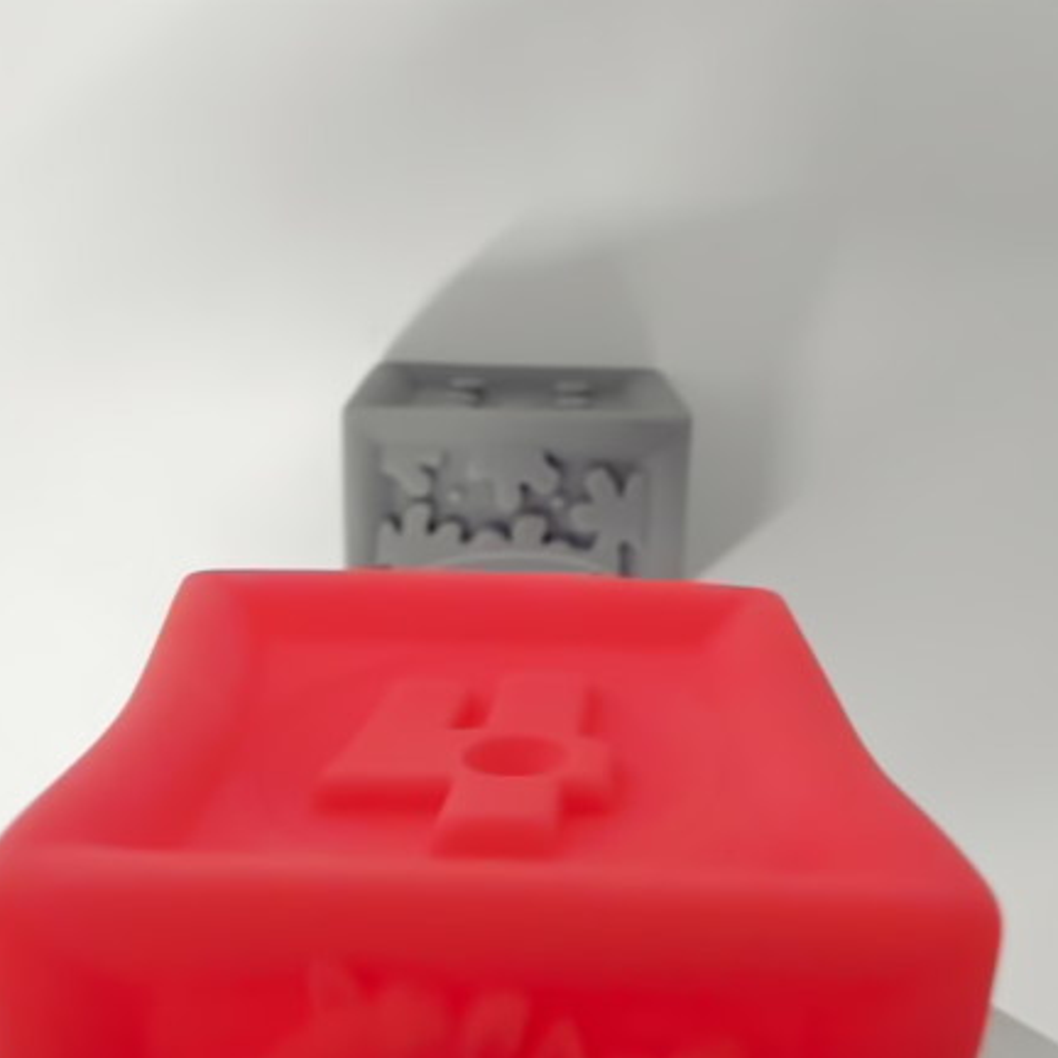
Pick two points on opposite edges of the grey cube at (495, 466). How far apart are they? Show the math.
Physical size ≈ 5.4 cm
Opposite edges: (346, 460), (686, 475)
Size in pixels = √((686 − 346)² + (475 − 460)²) = 340 px
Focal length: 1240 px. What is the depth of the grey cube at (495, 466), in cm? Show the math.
Distance from the camera = focal length × physical size ÷ size in pixels = 1240 × 5.4 ÷ 340 = 19.7 cm
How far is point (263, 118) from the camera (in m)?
0.229
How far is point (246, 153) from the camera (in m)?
0.231
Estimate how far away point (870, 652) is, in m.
0.259
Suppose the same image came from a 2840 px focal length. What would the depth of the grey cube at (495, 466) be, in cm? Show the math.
Distance from the camera = focal length × physical size ÷ size in pixels = 2840 × 5.4 ÷ 340 = 45.1 cm
